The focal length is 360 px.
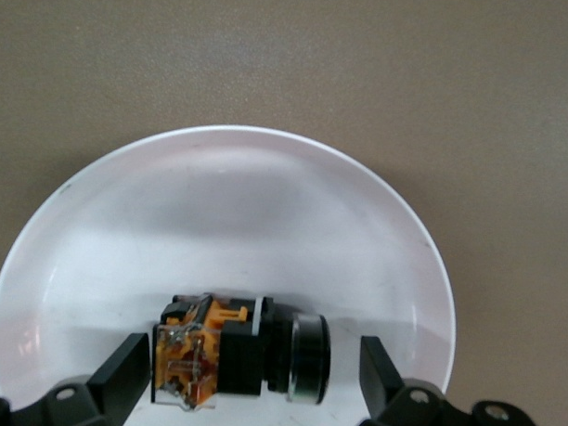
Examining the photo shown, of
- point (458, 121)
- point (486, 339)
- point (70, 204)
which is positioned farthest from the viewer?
point (486, 339)

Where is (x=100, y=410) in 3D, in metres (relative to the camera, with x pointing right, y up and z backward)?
(-0.058, -0.062, -0.112)

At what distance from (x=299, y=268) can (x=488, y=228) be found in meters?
0.089

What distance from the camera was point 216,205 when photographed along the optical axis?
0.148m

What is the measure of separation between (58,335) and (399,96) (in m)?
0.176

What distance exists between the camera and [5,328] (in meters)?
0.136

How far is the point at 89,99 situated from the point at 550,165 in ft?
0.654

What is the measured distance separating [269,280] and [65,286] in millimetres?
85

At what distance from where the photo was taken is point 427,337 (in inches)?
6.16

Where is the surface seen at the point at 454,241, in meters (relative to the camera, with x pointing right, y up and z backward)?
(0.078, -0.013, -0.164)

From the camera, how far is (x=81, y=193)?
13.1 cm

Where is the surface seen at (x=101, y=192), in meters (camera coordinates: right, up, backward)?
(-0.070, 0.008, -0.137)

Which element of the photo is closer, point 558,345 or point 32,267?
point 32,267

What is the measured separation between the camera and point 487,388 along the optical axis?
18.0 cm

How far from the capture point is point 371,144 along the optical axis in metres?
0.152

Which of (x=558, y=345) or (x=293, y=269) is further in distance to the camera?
(x=558, y=345)

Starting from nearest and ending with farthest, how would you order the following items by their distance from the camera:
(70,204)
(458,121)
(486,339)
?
(70,204), (458,121), (486,339)

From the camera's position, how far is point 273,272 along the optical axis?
156mm

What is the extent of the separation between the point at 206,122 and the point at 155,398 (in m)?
0.109

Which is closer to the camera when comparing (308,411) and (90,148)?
(90,148)

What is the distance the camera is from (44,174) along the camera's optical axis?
0.143 metres

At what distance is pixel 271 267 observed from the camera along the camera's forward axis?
15.6cm

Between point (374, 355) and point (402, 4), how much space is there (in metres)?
0.137
